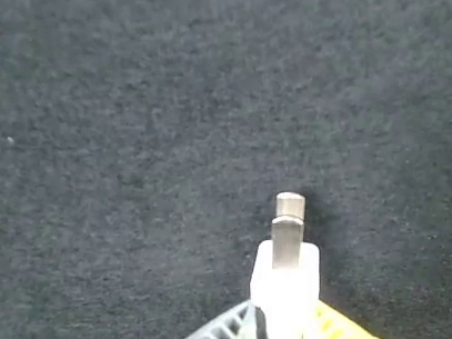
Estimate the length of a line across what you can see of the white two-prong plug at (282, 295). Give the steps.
Actual span ≈ 1.6 cm
Endpoints: (250, 295), (318, 295)
Span in the image = 318 − 250 = 68 px
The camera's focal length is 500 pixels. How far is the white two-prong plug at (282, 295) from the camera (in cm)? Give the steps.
Depth = focal length × actual span / span in the image = 500 × 1.6 / 68 = 11.8 cm
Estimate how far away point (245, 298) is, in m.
0.137
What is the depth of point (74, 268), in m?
0.134
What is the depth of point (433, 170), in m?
0.122
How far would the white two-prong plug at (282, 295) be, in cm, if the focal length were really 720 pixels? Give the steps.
Depth = focal length × actual span / span in the image = 720 × 1.6 / 68 = 16.9 cm
